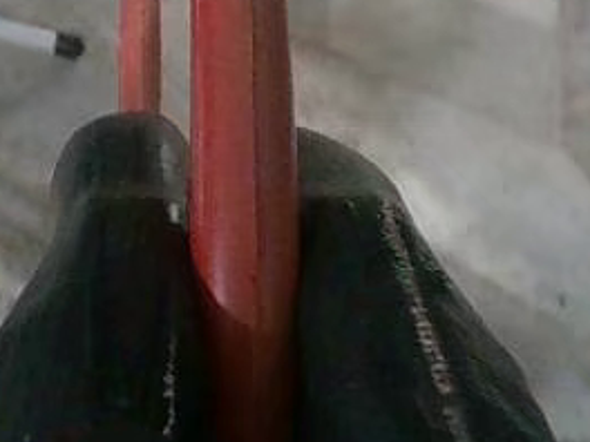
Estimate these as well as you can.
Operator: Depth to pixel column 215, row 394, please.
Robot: 65 mm
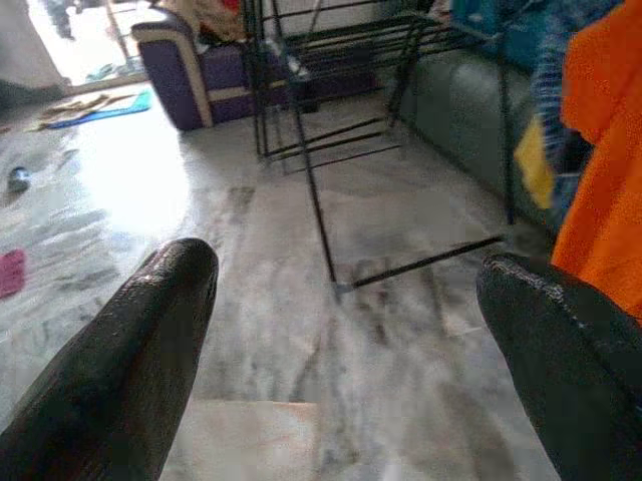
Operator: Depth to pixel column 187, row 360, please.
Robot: 81 mm
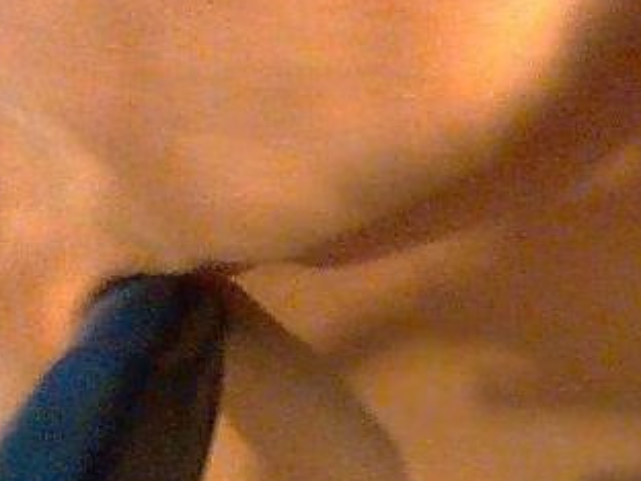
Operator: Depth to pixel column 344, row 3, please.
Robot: 65 mm
